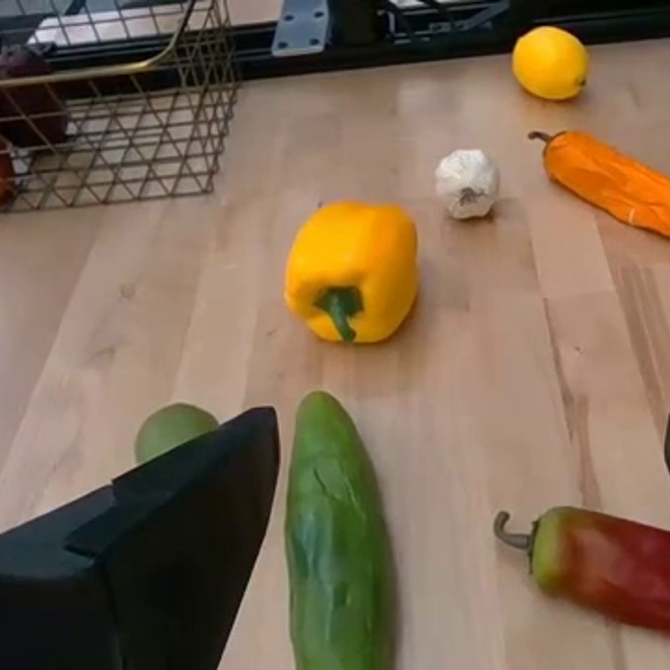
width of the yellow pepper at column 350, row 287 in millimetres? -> 76
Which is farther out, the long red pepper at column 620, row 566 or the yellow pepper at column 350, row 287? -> yellow pepper
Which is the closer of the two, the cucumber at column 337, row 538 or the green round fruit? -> cucumber
